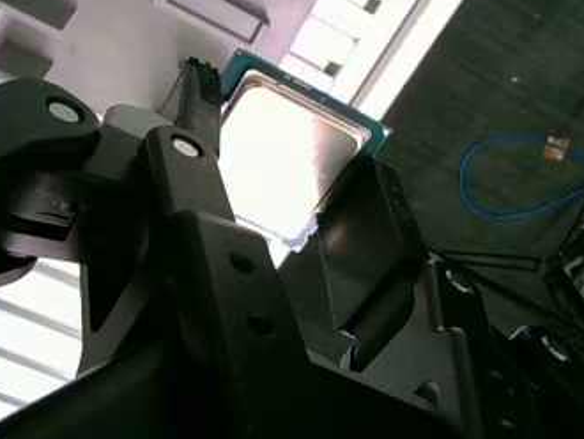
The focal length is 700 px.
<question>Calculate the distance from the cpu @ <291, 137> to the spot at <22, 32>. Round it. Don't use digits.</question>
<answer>twenty-five centimetres</answer>
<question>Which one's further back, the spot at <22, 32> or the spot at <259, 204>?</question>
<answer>the spot at <22, 32></answer>
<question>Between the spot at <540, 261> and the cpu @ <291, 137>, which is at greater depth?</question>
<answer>the spot at <540, 261></answer>
